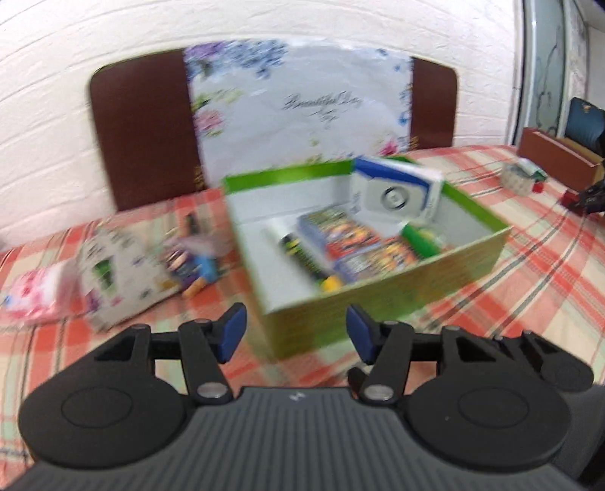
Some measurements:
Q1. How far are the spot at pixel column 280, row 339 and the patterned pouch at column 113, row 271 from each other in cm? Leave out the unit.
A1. 17

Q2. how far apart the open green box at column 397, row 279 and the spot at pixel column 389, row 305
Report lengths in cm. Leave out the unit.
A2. 3

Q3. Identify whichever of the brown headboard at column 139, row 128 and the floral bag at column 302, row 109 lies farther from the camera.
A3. floral bag

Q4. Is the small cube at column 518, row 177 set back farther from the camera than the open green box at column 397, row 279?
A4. yes

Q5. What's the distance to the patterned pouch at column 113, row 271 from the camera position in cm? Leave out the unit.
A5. 23

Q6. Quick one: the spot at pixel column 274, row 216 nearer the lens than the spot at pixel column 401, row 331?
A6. no

